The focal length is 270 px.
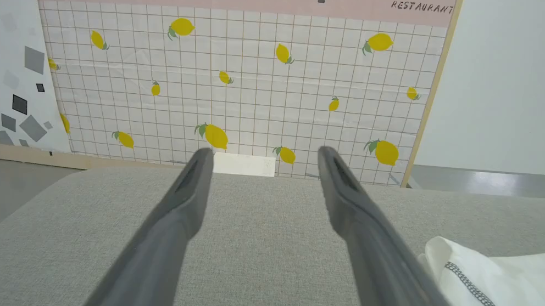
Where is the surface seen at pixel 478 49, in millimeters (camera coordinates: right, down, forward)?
(741, -373, 978)

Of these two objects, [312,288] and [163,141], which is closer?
[312,288]

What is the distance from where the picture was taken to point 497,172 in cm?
120.2

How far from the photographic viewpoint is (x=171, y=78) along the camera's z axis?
34.06 inches

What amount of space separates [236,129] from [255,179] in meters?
0.53

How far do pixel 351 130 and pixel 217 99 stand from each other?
18.28 inches

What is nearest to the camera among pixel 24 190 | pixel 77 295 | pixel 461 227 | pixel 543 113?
pixel 77 295

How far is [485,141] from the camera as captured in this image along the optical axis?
1137 millimetres

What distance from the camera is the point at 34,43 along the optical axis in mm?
813

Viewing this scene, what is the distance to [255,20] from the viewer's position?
0.78 meters

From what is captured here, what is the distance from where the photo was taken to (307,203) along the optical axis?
38.6 cm

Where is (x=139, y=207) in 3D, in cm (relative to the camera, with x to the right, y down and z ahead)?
(-17.7, 7.1, 35.1)

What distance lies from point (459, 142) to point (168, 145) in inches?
45.66

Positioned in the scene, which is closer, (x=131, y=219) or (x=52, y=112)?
(x=131, y=219)

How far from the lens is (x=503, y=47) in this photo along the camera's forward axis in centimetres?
97.2

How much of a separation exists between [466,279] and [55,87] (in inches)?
46.76

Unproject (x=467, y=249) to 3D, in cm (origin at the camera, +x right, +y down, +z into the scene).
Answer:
(18.2, 9.1, 26.5)

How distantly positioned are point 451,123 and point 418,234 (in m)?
0.95

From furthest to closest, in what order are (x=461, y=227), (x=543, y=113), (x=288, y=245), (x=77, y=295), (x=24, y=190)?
(x=543, y=113), (x=24, y=190), (x=461, y=227), (x=288, y=245), (x=77, y=295)

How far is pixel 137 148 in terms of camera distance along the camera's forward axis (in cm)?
99.1

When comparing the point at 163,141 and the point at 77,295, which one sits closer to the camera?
the point at 77,295

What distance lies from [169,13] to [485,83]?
1.15m

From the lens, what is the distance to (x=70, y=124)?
95.3cm
